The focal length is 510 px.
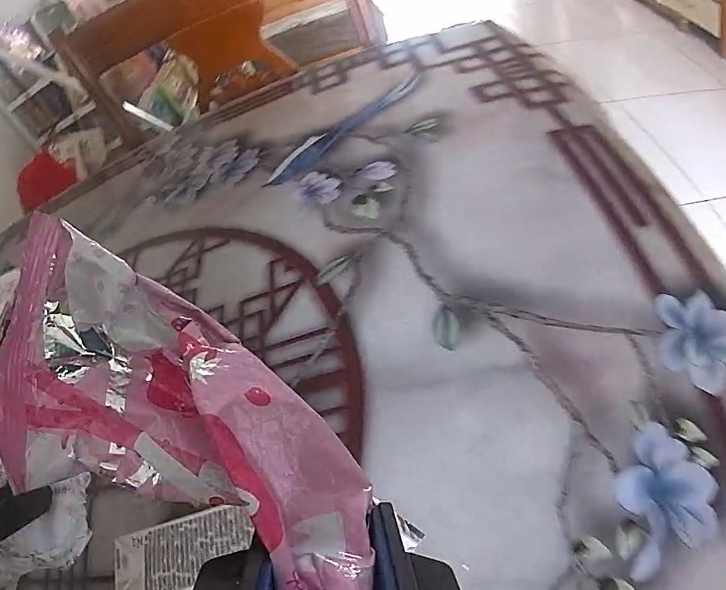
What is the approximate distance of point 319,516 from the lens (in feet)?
0.322

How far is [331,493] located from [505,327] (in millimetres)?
201

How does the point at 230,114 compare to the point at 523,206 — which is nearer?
the point at 523,206

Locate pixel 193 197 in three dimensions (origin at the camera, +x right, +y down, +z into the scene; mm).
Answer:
(-167, -103, 487)

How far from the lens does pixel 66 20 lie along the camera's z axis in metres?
1.071

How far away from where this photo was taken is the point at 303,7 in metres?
1.760

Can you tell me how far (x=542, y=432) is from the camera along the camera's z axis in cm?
23.6

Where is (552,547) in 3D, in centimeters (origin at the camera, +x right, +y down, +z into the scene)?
(8.9, 11.0, 19.9)

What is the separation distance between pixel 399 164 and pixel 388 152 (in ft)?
0.081

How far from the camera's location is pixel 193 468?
0.371 feet

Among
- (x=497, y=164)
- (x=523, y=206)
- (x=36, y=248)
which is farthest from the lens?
(x=497, y=164)

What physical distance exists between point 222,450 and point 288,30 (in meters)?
2.071

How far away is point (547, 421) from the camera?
0.240 metres

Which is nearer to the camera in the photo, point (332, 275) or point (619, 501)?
point (619, 501)

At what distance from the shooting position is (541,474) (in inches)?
8.78

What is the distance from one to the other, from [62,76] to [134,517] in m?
0.980

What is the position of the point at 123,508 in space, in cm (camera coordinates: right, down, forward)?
(-15.4, 13.3, 28.0)

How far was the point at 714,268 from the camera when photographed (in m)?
0.263

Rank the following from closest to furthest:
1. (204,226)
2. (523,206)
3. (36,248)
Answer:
1. (36,248)
2. (523,206)
3. (204,226)

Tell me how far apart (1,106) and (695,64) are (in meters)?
2.460

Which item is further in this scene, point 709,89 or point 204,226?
point 709,89

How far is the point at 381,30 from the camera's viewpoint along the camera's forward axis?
0.603 meters

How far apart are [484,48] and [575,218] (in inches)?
11.62
